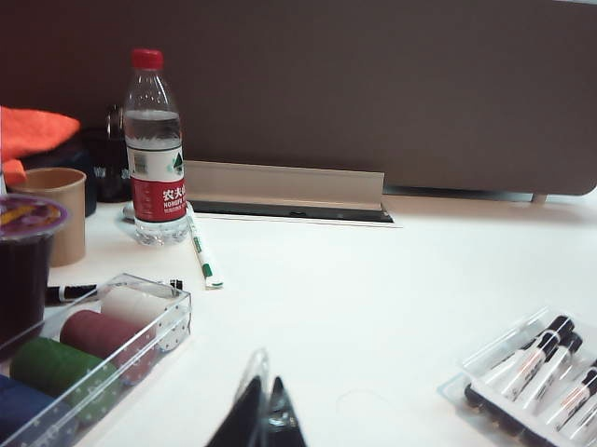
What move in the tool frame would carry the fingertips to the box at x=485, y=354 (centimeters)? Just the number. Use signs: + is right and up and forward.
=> 16.4, -20.0, 20.7
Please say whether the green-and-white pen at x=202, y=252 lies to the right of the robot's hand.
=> no
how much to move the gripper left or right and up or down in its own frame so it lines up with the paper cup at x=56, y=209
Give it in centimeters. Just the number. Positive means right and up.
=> -18.7, -7.1
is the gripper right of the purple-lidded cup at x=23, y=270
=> yes
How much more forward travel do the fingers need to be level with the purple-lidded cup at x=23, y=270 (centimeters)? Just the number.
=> 18.4
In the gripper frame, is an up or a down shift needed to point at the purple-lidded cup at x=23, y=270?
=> down
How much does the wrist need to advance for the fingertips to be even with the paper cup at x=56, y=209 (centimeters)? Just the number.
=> 22.8
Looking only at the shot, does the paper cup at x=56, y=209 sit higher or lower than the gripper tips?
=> higher
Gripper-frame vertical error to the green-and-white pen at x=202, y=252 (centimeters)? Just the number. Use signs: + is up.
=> -19.8
